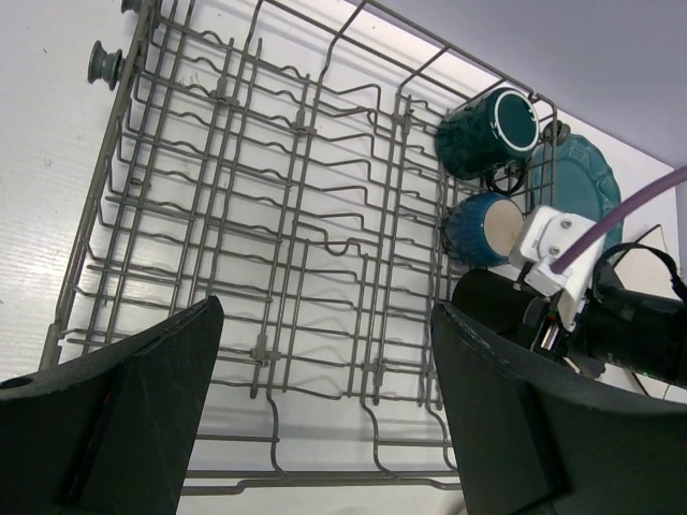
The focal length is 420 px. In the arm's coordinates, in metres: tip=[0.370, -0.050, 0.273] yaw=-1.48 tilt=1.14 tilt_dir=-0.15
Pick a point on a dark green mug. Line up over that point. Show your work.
Dark green mug: pixel (487, 134)
Going straight down, the gripper lands at: (205, 331)
Error right in the image ~ 0.264 m
Error up in the image ~ 0.214 m
Image right, in the arm's axes = (cos(yaw), sin(yaw)) = (cos(-1.48), sin(-1.48)) = (0.091, -0.996)
Image up, in the arm's axes = (-sin(yaw), cos(yaw)) = (0.996, 0.091)
Move = error right * image right + error up * image up = 0.264 * (0.091, -0.996) + 0.214 * (0.996, 0.091) = (0.237, -0.243) m
Target = tip + move = (0.370, -0.050) + (0.237, -0.243) = (0.607, -0.293) m
Distance to move = sqrt(0.237**2 + (-0.243)**2) = 0.339 m
Lined up before the move (within 0.02 m)? 0.339 >= 0.02, so no
